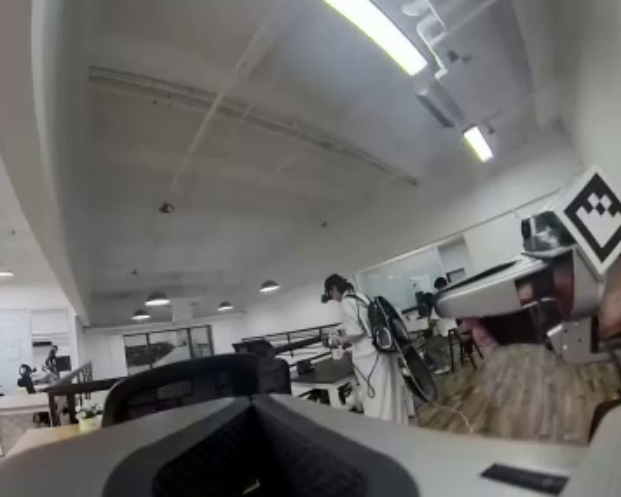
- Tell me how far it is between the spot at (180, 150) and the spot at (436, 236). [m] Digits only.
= 4.54
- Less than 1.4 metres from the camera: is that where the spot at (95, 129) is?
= no
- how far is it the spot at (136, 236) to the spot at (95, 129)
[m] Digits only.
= 2.61
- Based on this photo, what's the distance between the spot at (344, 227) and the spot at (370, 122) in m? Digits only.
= 2.93
